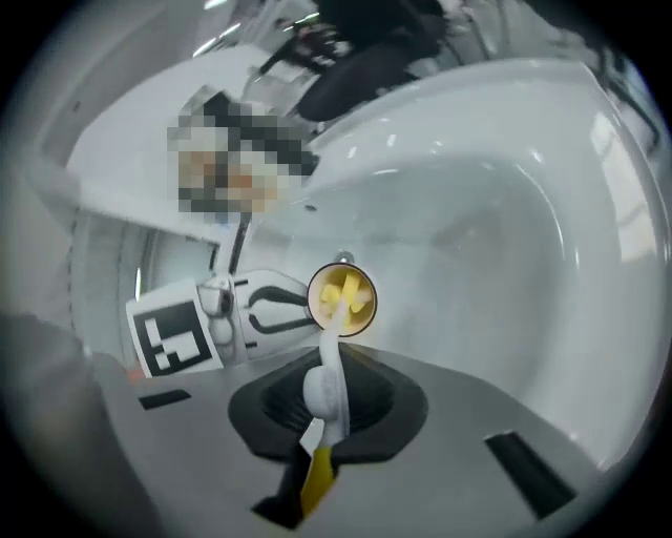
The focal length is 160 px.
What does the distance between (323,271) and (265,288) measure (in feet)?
0.230

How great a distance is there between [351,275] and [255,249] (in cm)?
37.0

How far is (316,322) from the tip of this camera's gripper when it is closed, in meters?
0.070

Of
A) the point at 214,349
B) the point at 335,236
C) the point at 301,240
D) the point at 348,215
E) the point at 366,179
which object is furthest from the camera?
the point at 301,240

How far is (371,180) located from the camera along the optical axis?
159 millimetres

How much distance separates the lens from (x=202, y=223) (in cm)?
136.9

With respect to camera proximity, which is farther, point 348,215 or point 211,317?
point 348,215

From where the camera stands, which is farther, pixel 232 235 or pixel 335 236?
pixel 232 235

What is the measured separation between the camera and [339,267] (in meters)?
0.172

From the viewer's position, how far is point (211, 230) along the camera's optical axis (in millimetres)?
1454

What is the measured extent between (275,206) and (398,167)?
25.3 centimetres

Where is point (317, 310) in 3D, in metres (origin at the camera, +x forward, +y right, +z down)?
(0.177, -0.020, 0.051)

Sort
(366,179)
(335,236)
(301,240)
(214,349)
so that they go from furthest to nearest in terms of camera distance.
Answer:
(301,240) > (335,236) > (366,179) > (214,349)

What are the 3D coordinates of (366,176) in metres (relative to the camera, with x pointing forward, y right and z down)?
(0.157, 0.035, -0.098)

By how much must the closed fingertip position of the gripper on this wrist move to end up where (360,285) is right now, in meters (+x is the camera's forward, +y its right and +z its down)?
(0.063, 0.035, -0.032)

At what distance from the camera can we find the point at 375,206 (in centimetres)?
19.7

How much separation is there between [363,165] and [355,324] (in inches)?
6.89

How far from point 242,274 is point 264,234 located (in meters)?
0.310

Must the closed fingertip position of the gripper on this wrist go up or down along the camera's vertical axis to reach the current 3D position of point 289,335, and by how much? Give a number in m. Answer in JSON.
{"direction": "down", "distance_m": 0.027}

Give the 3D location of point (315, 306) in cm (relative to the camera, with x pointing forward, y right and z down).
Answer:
(17.8, -2.2, 4.6)

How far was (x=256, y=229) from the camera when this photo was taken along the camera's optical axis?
0.434 meters

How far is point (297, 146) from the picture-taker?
19.5 cm

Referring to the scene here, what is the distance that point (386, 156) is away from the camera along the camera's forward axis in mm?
138

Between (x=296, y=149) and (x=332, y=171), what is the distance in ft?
0.219

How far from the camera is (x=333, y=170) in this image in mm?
193

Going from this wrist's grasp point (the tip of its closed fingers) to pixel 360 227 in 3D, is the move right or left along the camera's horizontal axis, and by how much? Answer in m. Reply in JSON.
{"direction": "right", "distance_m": 0.050}

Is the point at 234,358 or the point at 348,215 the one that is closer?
the point at 234,358
